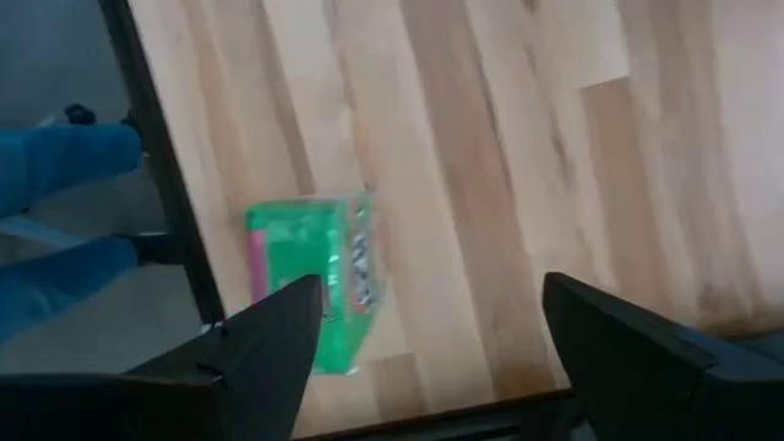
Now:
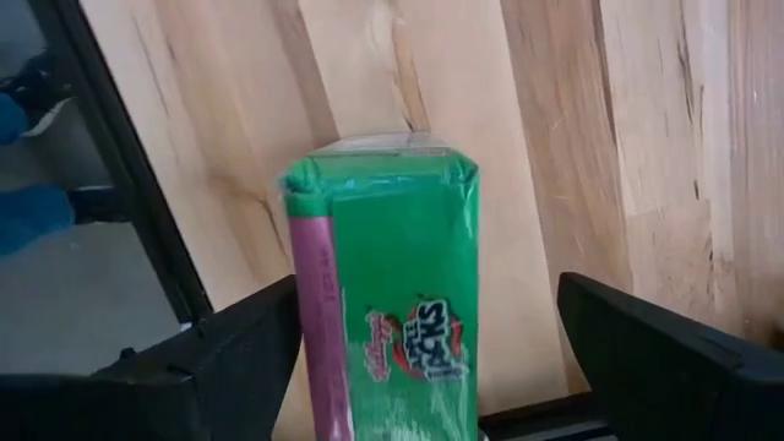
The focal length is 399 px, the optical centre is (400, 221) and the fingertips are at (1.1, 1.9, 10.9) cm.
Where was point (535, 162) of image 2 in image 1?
[454, 210]
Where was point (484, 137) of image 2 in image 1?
[416, 194]
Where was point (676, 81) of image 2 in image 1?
[553, 154]
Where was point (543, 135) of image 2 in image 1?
[460, 193]
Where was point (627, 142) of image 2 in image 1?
[523, 200]
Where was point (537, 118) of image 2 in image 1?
[454, 180]
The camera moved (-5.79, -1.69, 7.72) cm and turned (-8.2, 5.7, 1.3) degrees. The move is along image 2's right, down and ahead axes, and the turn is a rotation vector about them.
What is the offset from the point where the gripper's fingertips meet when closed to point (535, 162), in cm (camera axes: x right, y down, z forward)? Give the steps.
Same point in image 1: (454, 210)
Lens distortion: small
With the camera's turn undone = (454, 210) rotated by (8.2, -5.7, -1.3) degrees = (413, 152)
Parallax in x = 413 - 535 = -122 px
Pixels from centre = 413 - 400 = 13 px
Depth = (focal length * move right - pixels from centre * move ahead) / parallax = (399 * (-5.79) - 13 * 7.72) / (-122) = (-2310.21 - 100.36) / (-122) = -2410.57 / (-122) = 19.8 cm
Right of the camera = (x - centre x) * depth / focal length = (535 - 400) * 19.8 / 399 = 6.7 cm
Down from the camera = (y - centre y) * depth / focal length = (162 - 221) * 19.8 / 399 = -2.9 cm
Offset = (right, down, depth) - fingertips = (6.7, -2.9, 19.8) - (1.1, 1.9, 10.9) = (5.6, -4.8, 8.9) cm
Between the fingers? no
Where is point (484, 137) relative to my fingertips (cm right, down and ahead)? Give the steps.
Same point in image 1: (416, 194)
Lens distortion: small
With the camera's turn undone = (416, 194) rotated by (8.2, -5.7, -1.3) degrees = (375, 136)
Parallax in x = 375 - 484 = -109 px
Pixels from centre = 375 - 400 = -25 px
Depth = (focal length * move right - pixels from centre * move ahead) / parallax = (399 * (-5.79) - (-25) * 7.72) / (-109) = (-2310.21 - (-193)) / (-109) = -2117.21 / (-109) = 19.4 cm
Right of the camera = (x - centre x) * depth / focal length = (484 - 400) * 19.4 / 399 = 4.1 cm
Down from the camera = (y - centre y) * depth / focal length = (137 - 221) * 19.4 / 399 = -4.1 cm
Offset = (right, down, depth) - fingertips = (4.1, -4.1, 19.4) - (1.1, 1.9, 10.9) = (3.0, -6.0, 8.5) cm
Between the fingers? no
